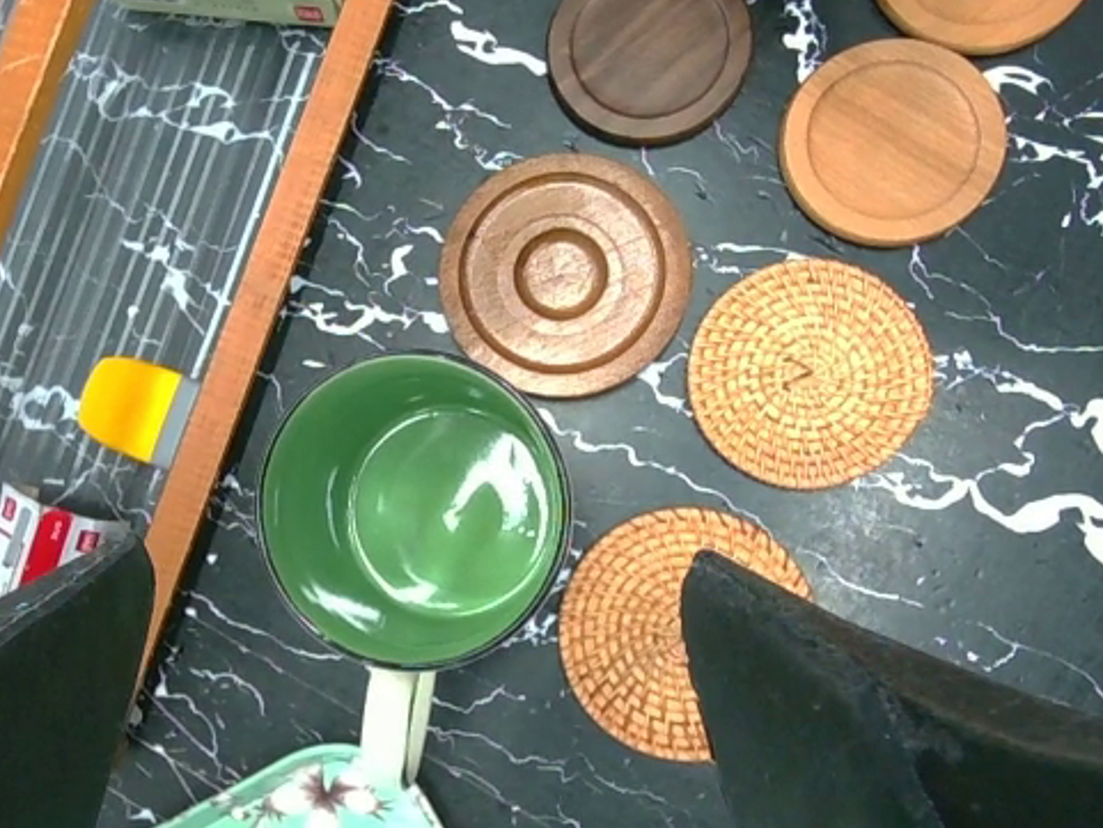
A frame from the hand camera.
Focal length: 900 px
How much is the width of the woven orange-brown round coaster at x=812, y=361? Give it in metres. roughly 0.098 m
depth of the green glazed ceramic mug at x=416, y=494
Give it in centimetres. About 38.8 cm.
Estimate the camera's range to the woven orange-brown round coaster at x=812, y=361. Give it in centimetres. Roughly 37.7 cm from the viewpoint.
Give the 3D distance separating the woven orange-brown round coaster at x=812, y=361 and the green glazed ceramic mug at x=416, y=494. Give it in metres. I get 0.176 m.
